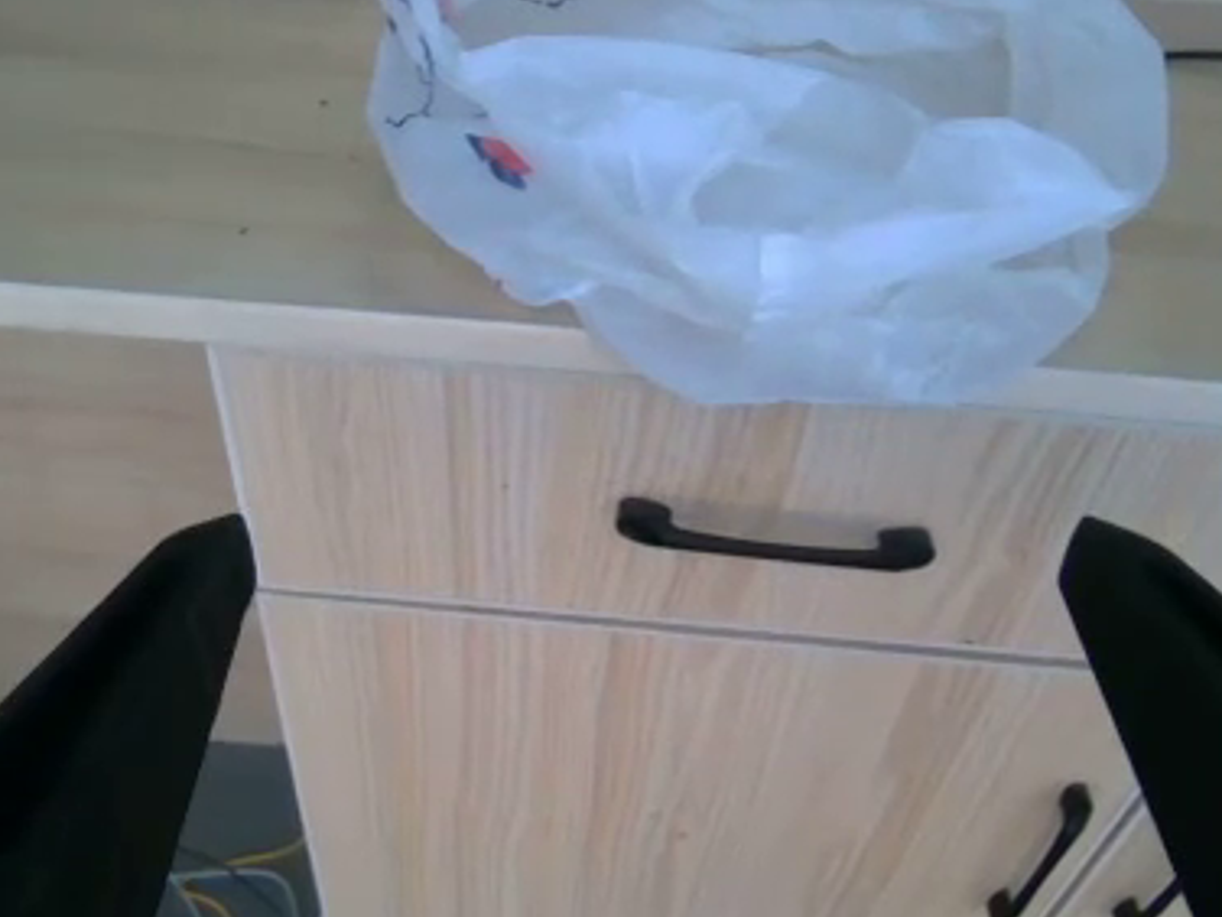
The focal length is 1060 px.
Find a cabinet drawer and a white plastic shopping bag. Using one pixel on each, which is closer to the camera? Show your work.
Cabinet drawer: pixel (440, 479), depth ≈ 42.6 cm
White plastic shopping bag: pixel (807, 177), depth ≈ 30.2 cm
Depths: 30.2 < 42.6
Closer to the camera: white plastic shopping bag
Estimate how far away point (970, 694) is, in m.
0.497
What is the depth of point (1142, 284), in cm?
41.9
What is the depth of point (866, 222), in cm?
29.9
